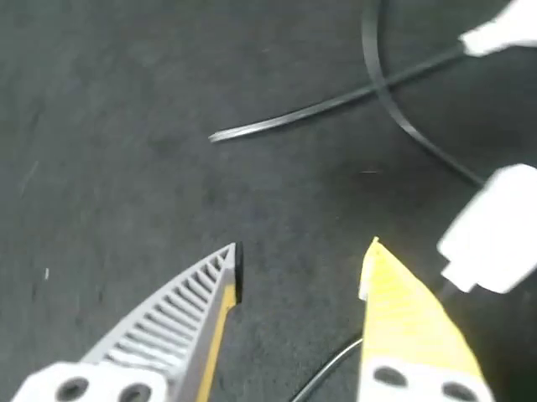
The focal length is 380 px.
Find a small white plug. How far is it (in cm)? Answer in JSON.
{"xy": [489, 244], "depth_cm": 16.5}
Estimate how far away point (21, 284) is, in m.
0.219
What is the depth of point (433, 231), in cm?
18.0
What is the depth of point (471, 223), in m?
0.171
